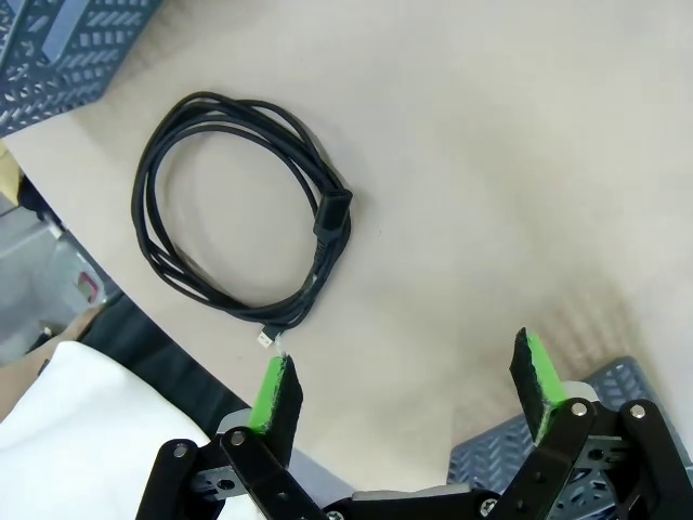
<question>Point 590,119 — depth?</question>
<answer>around 7.8 inches</answer>
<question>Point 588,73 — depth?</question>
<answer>around 7.3 inches</answer>
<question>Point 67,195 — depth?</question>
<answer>around 12.0 inches</answer>
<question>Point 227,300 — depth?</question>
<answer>around 12.1 inches</answer>
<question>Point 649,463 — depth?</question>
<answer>around 2.5 inches</answer>
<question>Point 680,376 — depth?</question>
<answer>around 10.2 inches</answer>
